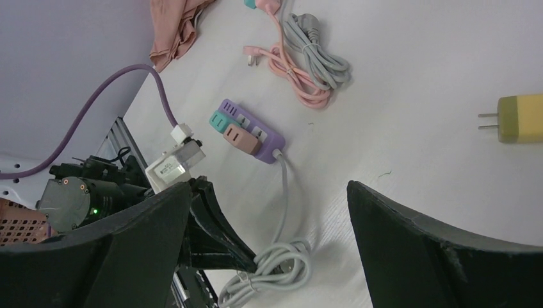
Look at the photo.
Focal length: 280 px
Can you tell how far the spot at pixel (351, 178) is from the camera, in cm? 36.0 centimetres
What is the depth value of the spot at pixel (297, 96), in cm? 42.7 centimetres
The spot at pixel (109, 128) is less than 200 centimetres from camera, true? yes
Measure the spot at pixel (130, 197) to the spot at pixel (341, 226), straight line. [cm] 26.3 centimetres
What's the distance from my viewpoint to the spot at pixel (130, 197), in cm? 33.2 centimetres
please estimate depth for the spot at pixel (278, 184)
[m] 0.428 metres
